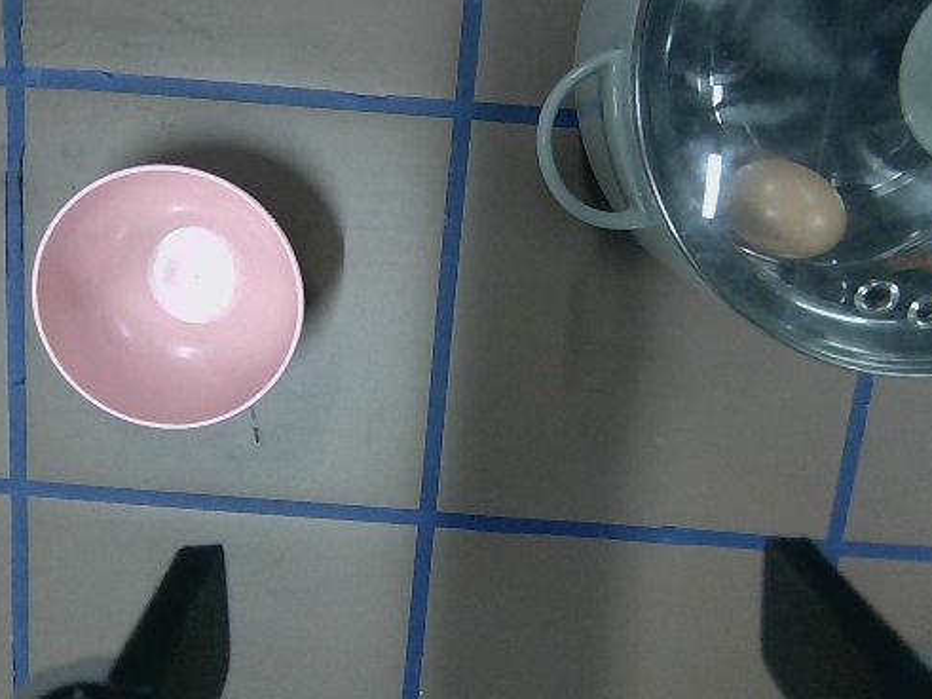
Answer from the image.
What does the egg measure across? Give it in m. Tell me briefly. -> Close to 0.054 metres.
I need to know which is nearer the camera, the egg or the bowl at x=167, y=289. Tell me briefly. -> The egg is nearer.
Not the length, the width: how wide is the bowl at x=167, y=289? Give it in m. Tell me briefly. -> It measures about 0.134 metres.
